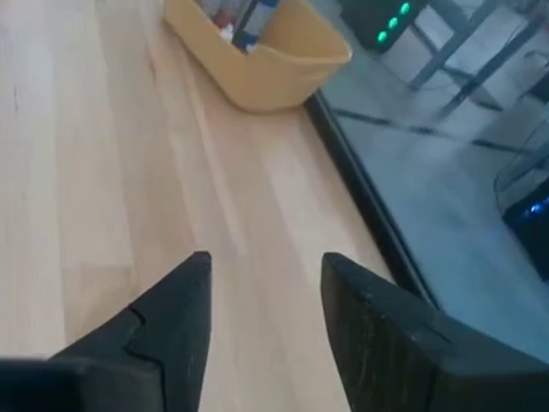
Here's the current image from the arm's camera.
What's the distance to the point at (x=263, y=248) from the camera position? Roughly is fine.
It's roughly 352 millimeters from the lens.
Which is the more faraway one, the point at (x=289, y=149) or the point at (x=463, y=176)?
The point at (x=463, y=176) is the farther one.
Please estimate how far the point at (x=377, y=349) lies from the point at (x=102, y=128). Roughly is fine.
It comes to 316 millimeters.
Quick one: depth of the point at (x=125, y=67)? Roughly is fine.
400 millimeters from the camera.
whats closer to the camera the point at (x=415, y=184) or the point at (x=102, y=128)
The point at (x=102, y=128) is in front.
